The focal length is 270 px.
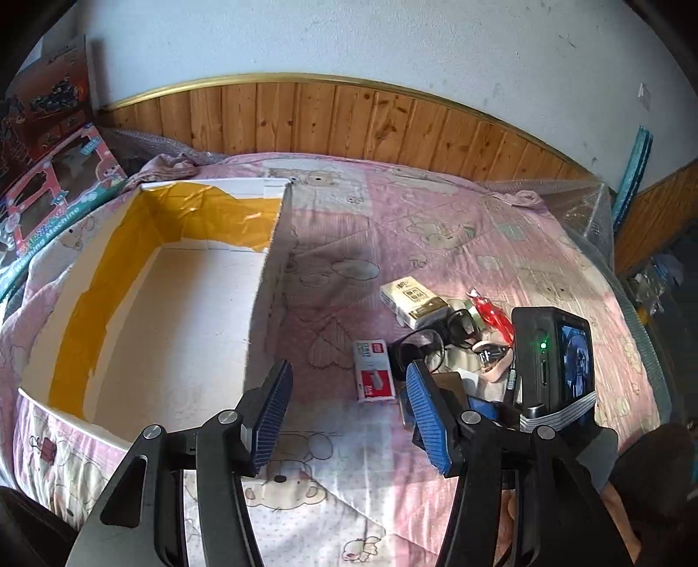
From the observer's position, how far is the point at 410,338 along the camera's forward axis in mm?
323

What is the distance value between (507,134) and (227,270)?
761 mm

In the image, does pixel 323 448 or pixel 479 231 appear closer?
pixel 323 448

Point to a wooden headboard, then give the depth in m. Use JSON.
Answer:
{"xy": [349, 118], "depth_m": 0.540}

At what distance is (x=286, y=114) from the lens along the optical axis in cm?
51.9

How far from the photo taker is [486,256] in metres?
0.466

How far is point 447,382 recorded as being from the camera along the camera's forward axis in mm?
239

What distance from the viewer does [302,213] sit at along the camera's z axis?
0.460 metres

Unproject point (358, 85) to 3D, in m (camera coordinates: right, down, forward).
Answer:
(0.022, -0.480, 0.473)

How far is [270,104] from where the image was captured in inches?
19.41

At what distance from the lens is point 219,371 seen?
0.257 m

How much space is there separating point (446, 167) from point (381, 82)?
0.295 metres

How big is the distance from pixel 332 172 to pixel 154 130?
1.692 feet

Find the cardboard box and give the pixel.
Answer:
(109, 284)

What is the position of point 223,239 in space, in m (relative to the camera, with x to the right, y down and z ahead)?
(-0.182, -0.081, 0.352)

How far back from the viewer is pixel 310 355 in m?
0.289

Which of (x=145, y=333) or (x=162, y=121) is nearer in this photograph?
(x=145, y=333)

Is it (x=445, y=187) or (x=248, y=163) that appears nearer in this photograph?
(x=248, y=163)

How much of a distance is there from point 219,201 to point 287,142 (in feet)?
1.237
